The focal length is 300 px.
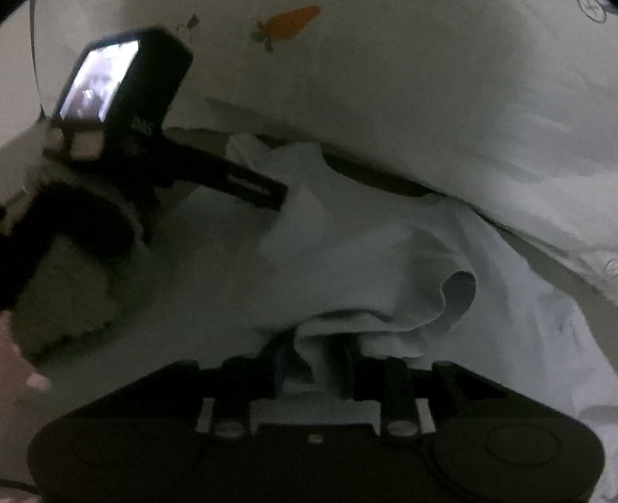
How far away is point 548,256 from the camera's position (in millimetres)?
306

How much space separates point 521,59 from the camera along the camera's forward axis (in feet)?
0.518

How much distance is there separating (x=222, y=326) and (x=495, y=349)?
0.210m

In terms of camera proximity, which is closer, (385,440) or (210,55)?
(385,440)

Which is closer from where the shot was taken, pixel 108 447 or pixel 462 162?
pixel 108 447

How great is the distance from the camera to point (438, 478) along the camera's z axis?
37 millimetres

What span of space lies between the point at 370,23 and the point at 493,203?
0.227m

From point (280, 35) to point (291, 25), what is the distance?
1.7 centimetres

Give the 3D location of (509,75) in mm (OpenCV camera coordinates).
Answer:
(167, -153, 173)

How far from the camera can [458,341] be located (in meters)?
0.199

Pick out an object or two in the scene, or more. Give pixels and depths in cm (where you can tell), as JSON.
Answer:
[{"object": "T-shirt", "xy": [352, 254]}, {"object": "sheet", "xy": [431, 95], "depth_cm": 22.2}]

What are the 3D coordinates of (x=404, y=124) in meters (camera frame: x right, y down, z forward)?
(0.090, -0.124, 0.256)

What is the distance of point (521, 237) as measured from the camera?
30.5 centimetres

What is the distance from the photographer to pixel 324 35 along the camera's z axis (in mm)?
213

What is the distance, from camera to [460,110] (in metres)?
0.221

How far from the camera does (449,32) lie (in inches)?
6.83

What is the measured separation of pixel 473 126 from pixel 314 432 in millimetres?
278
